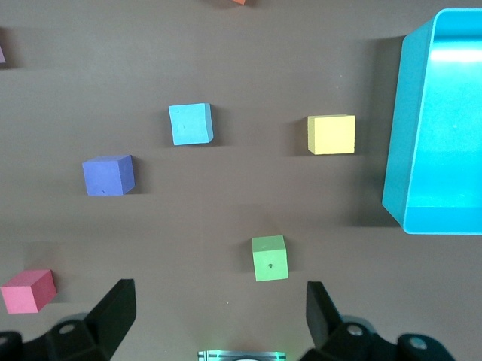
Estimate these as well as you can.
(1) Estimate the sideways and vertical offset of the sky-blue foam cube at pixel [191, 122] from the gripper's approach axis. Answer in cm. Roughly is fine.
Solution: To center the sky-blue foam cube at pixel [191, 122] on the tool axis, the gripper moves 7 centimetres to the left and 12 centimetres up.
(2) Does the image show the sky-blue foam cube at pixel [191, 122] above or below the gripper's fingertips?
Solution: In the image, the sky-blue foam cube at pixel [191, 122] is above the gripper's fingertips.
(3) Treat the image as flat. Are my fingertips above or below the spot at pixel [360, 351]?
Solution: In the image, the fingertips are above the spot at pixel [360, 351].
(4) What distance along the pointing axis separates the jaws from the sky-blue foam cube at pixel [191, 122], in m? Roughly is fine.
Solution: In the gripper's forward direction, the gap from the tips to the sky-blue foam cube at pixel [191, 122] measures 0.32 metres.
